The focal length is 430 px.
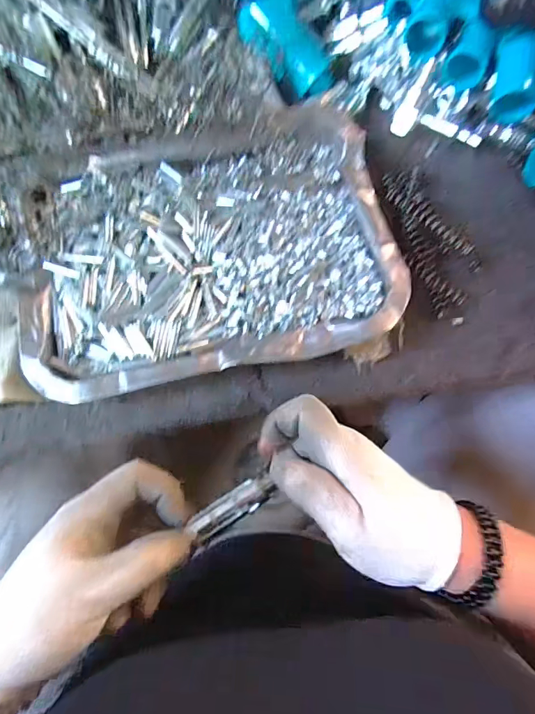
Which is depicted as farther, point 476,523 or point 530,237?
point 530,237

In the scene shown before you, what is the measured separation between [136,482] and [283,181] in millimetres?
241

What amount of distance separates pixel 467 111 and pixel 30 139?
340mm

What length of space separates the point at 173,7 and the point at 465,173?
0.287 m

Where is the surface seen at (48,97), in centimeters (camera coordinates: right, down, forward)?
(-16.1, -19.0, 31.4)

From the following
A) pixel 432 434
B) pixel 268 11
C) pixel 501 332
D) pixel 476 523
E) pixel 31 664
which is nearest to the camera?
pixel 31 664

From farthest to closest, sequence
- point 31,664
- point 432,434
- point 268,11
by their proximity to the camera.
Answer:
point 432,434
point 268,11
point 31,664

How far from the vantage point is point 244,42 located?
350 millimetres

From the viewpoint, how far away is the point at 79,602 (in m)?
0.216

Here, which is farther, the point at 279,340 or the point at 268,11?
the point at 268,11

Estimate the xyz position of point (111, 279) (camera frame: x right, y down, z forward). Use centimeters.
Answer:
(-10.5, -5.2, 28.6)

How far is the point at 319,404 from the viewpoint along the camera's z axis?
268 millimetres

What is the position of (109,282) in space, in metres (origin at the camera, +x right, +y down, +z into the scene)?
(-0.105, -0.049, 0.286)

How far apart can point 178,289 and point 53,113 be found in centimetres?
16.5

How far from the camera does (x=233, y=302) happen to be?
0.293 metres

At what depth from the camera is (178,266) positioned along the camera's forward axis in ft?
0.969

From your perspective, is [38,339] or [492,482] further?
[492,482]

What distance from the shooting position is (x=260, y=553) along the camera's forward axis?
0.361 meters

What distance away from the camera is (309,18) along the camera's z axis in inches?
14.80

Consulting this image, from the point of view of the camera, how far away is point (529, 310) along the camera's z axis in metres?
0.314

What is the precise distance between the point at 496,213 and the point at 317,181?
0.145 m

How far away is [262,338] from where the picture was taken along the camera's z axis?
289mm

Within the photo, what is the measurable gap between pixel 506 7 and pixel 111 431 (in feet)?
1.275
